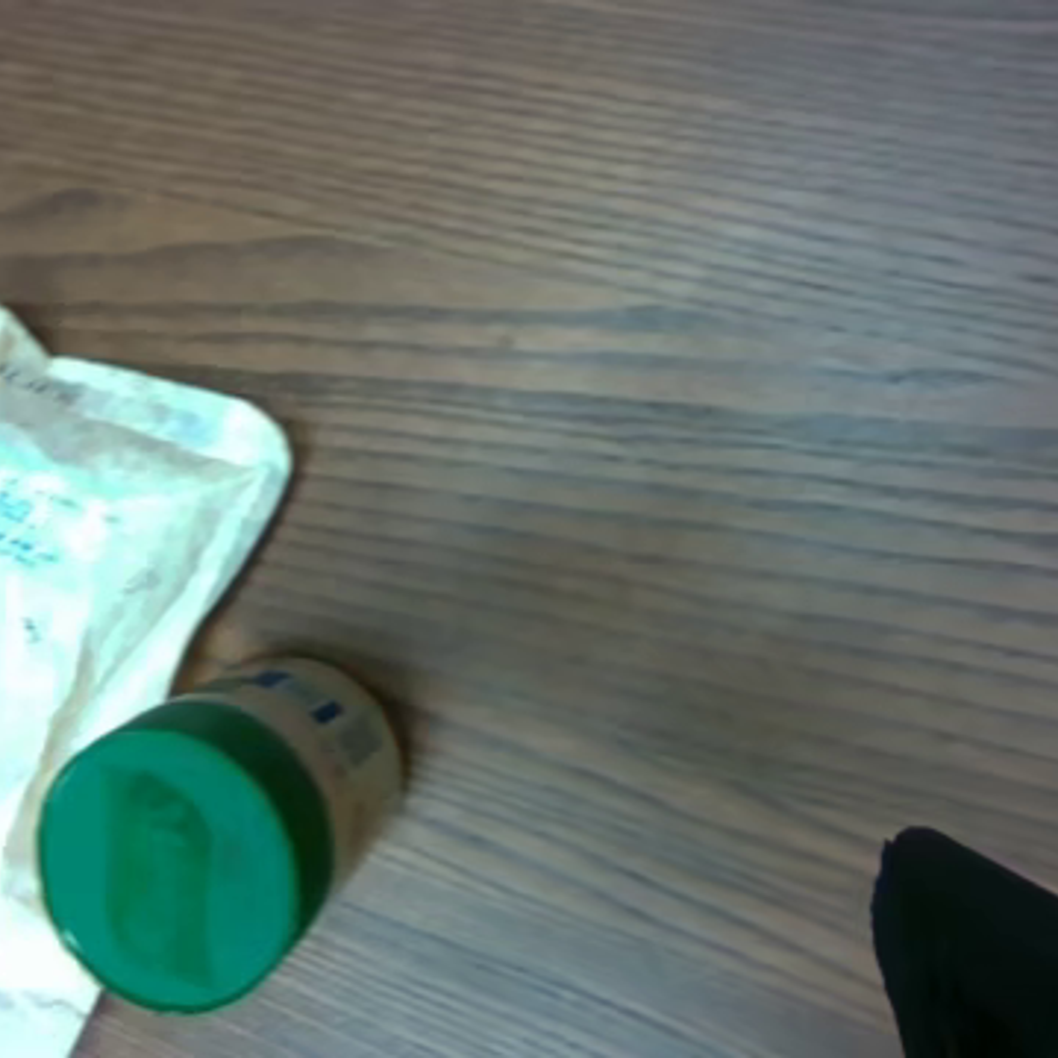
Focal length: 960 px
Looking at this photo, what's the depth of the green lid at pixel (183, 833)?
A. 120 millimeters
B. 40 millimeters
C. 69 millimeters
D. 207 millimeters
D

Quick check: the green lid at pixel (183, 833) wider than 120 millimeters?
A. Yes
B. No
B

